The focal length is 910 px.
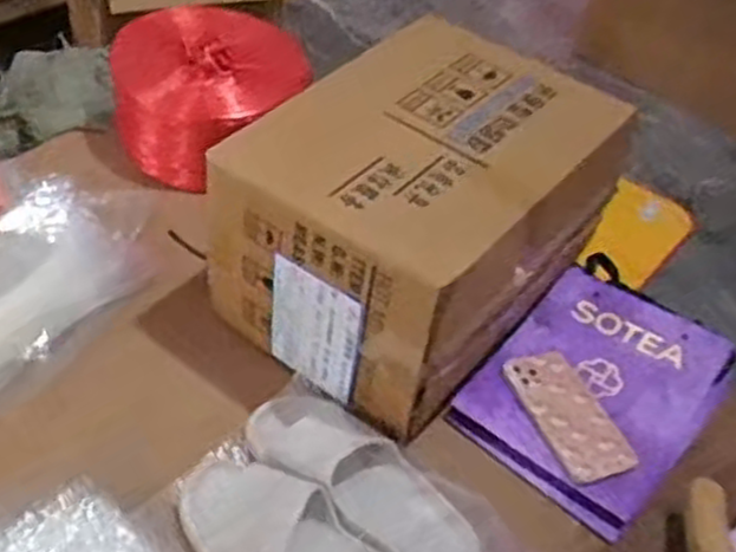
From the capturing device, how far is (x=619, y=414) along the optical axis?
0.98 meters

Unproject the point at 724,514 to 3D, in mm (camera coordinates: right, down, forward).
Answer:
(334, 224, 875)

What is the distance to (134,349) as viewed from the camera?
947 mm

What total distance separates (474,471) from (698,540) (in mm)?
216

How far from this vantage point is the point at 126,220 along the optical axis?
41.01 inches

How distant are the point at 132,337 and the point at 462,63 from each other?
46.1cm

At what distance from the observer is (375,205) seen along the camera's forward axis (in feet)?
2.73

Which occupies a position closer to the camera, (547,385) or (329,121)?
(329,121)

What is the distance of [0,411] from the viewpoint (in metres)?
0.88

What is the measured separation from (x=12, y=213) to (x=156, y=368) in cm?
27.2

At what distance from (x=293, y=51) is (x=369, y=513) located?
0.64 metres

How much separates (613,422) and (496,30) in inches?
79.20

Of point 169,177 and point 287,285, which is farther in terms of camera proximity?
point 169,177

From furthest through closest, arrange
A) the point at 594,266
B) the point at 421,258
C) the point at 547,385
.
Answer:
1. the point at 594,266
2. the point at 547,385
3. the point at 421,258

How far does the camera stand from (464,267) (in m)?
0.79

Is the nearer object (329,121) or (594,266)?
(329,121)

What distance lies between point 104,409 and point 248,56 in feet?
1.65

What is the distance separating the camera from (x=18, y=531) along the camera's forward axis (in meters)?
0.78

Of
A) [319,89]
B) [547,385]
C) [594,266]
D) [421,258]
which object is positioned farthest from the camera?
[594,266]

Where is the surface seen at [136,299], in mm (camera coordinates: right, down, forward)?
(-264, 27, 1018)

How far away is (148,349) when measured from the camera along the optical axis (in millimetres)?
952

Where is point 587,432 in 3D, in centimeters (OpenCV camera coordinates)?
(22.0, 15.7, 92.7)

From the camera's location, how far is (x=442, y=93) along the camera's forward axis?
949 mm
